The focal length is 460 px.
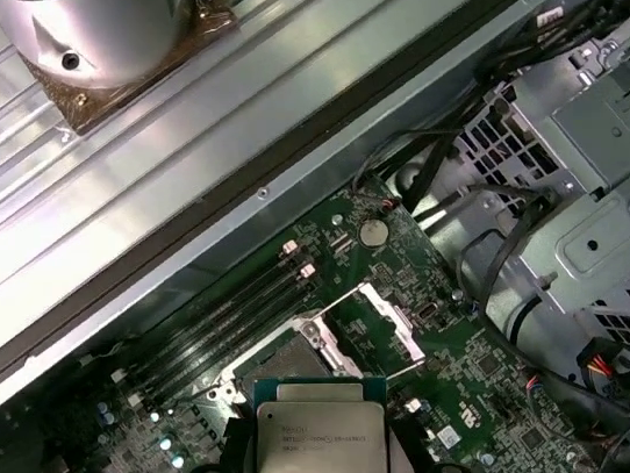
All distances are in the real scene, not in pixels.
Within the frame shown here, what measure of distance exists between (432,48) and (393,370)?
0.21 m

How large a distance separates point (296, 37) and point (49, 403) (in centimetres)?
32.9

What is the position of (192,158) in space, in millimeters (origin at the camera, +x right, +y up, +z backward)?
(-98, 62, -365)

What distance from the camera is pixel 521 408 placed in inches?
12.65

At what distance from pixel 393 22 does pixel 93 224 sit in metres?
0.29

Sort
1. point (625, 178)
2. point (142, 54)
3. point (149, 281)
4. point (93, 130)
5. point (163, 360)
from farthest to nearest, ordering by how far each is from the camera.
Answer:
point (93, 130), point (142, 54), point (163, 360), point (625, 178), point (149, 281)

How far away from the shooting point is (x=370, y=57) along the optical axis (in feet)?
1.23

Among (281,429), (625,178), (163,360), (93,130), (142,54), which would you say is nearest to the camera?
(281,429)

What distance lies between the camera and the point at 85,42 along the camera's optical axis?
31.9 cm

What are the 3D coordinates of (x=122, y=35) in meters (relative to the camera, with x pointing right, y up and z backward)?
(-0.137, 0.143, -0.324)

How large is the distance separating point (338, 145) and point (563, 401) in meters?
0.27

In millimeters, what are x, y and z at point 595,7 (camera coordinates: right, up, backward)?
(137, 111, -233)

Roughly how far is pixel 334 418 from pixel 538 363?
0.747ft

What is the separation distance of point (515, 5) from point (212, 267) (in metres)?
0.21

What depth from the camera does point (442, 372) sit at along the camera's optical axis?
32.4 centimetres

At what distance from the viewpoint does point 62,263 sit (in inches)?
13.91

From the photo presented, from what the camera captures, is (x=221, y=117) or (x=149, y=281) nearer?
(x=149, y=281)

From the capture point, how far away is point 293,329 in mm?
323

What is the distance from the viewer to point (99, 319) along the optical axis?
0.18 metres

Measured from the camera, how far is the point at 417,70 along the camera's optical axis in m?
0.19

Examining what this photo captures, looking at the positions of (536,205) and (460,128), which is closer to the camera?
(536,205)

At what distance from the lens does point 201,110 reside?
0.37 metres

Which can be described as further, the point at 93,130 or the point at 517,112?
the point at 93,130
